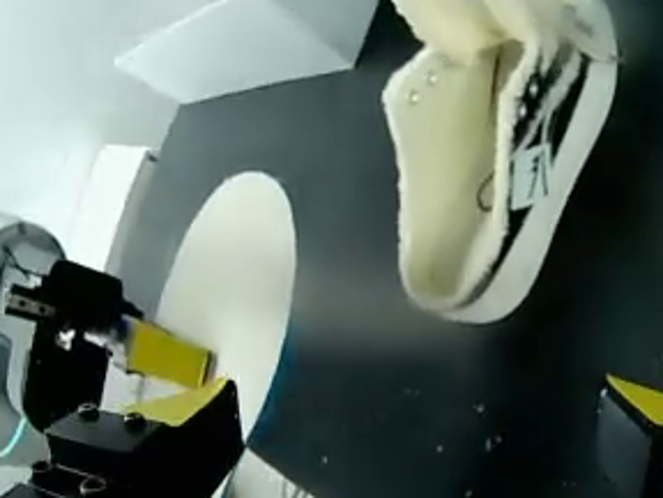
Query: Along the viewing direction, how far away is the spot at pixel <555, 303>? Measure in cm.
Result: roughly 27.4 centimeters
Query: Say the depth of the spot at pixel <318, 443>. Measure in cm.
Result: roughly 36.9 centimeters
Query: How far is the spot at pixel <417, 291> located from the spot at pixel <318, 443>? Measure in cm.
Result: roughly 16.5 centimeters
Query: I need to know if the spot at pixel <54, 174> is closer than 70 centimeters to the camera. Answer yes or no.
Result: no
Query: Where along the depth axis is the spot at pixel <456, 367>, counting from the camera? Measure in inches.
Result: roughly 12.1 inches
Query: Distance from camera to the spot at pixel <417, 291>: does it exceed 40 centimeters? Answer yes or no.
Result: no
